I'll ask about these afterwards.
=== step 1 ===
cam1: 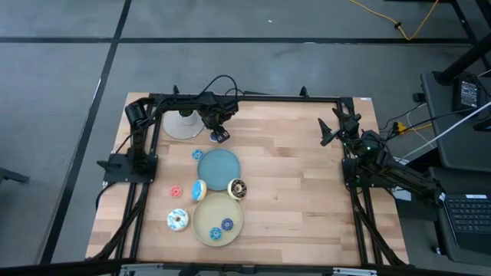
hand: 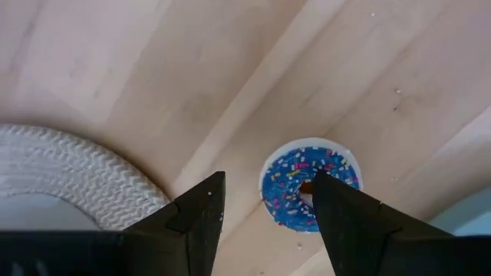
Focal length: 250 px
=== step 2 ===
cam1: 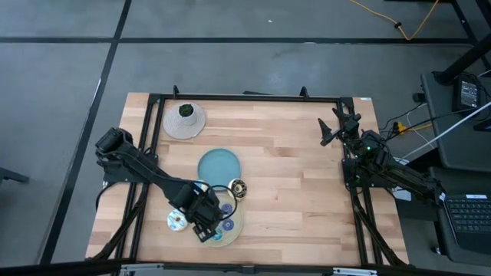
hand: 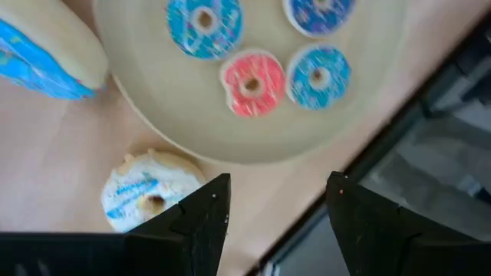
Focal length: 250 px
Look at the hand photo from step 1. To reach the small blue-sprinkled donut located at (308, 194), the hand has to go right.
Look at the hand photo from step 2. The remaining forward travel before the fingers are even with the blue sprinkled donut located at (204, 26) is 7.0 cm.
